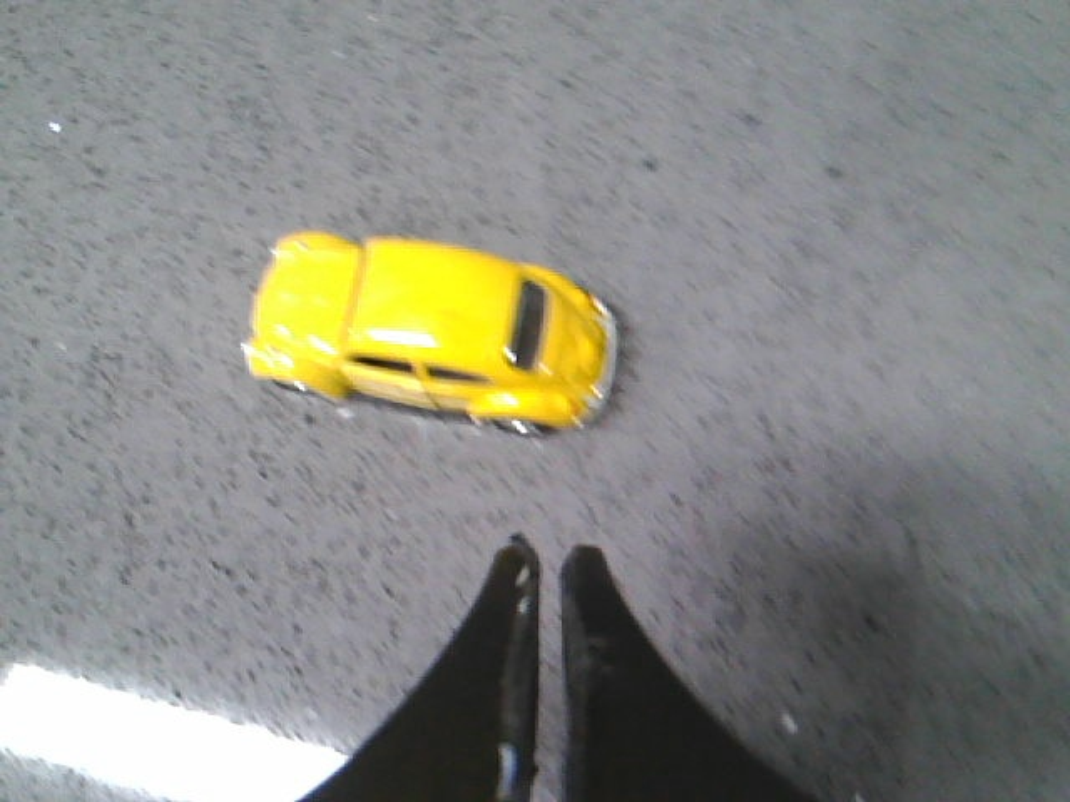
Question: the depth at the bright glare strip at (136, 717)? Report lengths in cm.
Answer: Roughly 23.1 centimeters.

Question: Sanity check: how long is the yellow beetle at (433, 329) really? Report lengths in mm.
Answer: I'd put the yellow beetle at (433, 329) at 109 millimeters.

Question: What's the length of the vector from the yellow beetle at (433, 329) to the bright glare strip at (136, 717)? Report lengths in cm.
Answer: About 13.7 centimeters.

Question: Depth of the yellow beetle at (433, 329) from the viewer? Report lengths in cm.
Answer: 22.3 centimeters, roughly.

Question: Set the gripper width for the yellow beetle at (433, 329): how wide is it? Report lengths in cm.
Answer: Something like 4.8 centimeters.

